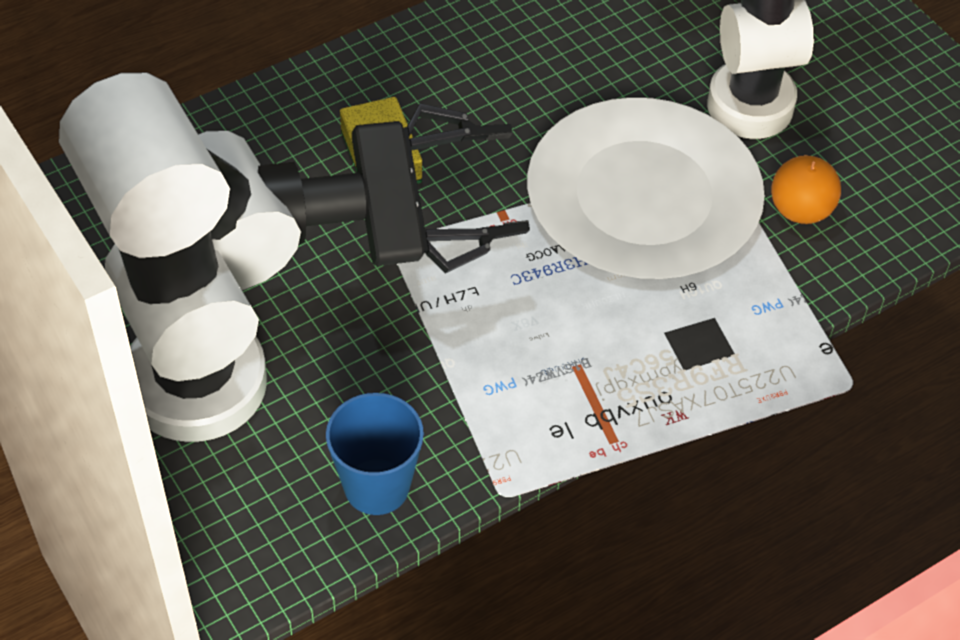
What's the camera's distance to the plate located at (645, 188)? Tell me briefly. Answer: Looks like 6.1 feet.
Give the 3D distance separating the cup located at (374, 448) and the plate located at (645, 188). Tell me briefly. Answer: About 1.4 feet apart.
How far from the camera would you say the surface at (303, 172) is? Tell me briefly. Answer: Looks like 6.1 feet.
